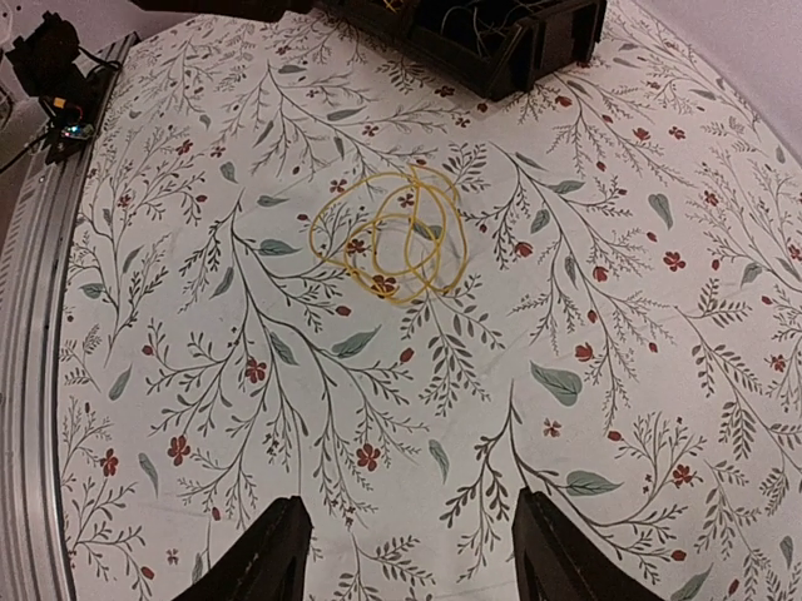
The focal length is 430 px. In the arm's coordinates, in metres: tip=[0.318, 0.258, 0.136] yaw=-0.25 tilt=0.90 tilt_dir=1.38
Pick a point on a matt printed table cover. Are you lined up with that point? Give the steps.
Matt printed table cover: at (608, 363)
Going straight down, the gripper lands at: (428, 503)
Gap right in the image ≈ 0.110 m
Gap up in the image ≈ 0.070 m
Image right, in the arm's axes = (cos(yaw), sin(yaw)) = (cos(-0.25), sin(-0.25)) = (0.969, -0.247)
Image up, in the arm's axes = (-sin(yaw), cos(yaw)) = (0.247, 0.969)
Move = gap right × image right + gap up × image up = 0.110 × (0.969, -0.247) + 0.070 × (0.247, 0.969) = (0.124, 0.041) m
Goal = tip + move = (0.318, 0.258) + (0.124, 0.041) = (0.442, 0.299) m
Length of the move = √(0.124² + 0.041²) = 0.131 m
Lined up (within 0.02 m)? 0.131 ≥ 0.02, so no
